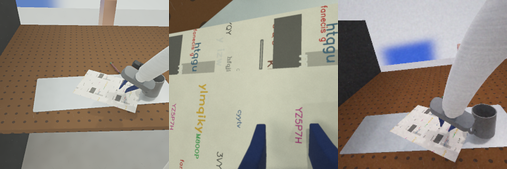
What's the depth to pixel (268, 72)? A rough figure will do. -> 6 in, roughly.
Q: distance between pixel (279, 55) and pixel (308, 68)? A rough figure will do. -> Around 1 in.
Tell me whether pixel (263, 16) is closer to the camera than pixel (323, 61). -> nope
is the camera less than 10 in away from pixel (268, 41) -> yep
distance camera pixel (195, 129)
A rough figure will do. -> That's 7 in.
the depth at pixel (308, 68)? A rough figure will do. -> About 5 in.
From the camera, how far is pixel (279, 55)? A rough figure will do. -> It's 6 in away.
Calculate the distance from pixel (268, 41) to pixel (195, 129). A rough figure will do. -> Looks like 4 in.
